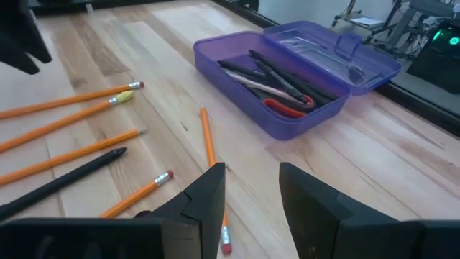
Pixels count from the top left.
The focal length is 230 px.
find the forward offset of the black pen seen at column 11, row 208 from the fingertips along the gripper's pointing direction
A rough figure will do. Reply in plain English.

Close to 58 mm.

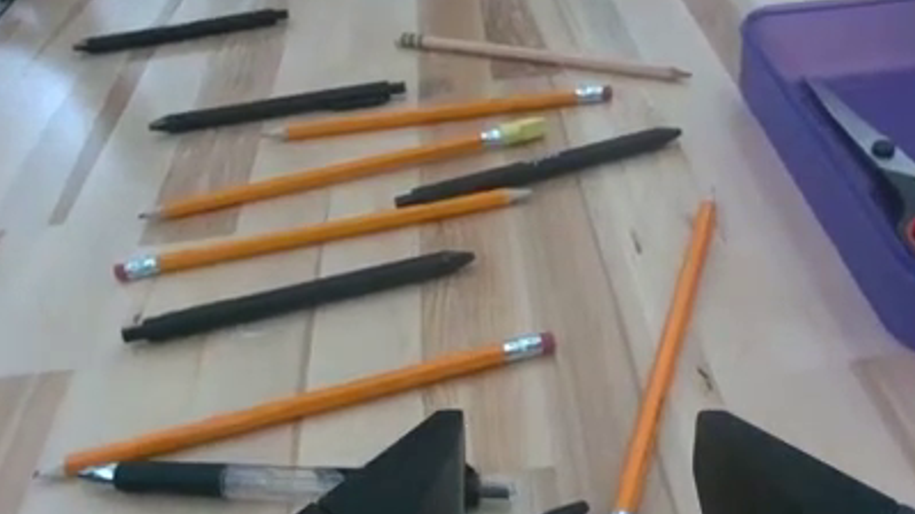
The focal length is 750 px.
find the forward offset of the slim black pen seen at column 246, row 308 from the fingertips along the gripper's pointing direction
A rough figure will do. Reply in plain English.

Close to 185 mm.

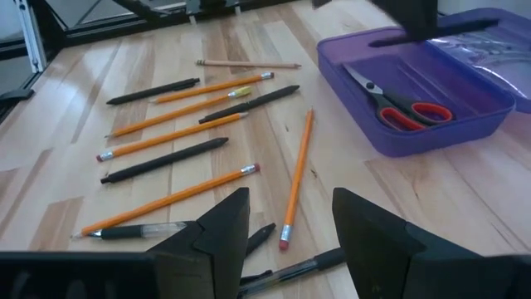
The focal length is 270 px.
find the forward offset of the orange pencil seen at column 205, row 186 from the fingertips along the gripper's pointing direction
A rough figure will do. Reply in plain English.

Close to 143 mm.

